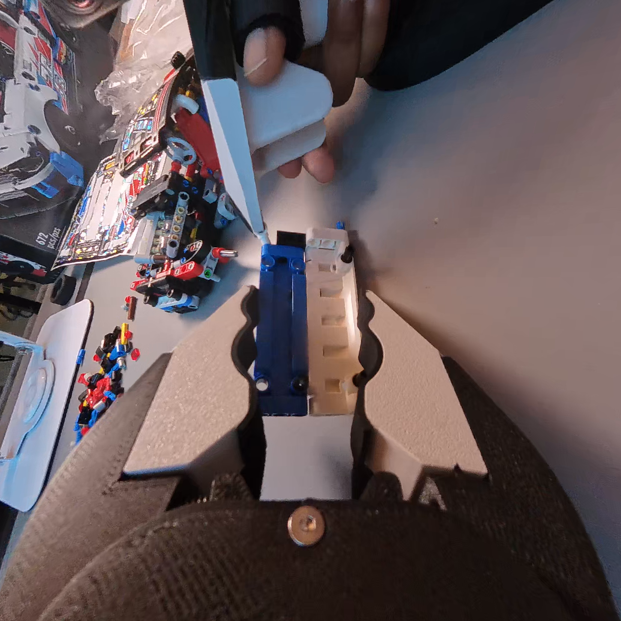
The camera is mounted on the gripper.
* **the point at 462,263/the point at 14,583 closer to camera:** The point at 14,583
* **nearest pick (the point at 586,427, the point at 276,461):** The point at 586,427
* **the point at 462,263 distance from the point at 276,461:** 5.2 in
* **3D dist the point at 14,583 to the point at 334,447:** 4.5 in
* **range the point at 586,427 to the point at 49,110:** 26.5 in
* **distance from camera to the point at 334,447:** 5.5 in
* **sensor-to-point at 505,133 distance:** 5.6 in
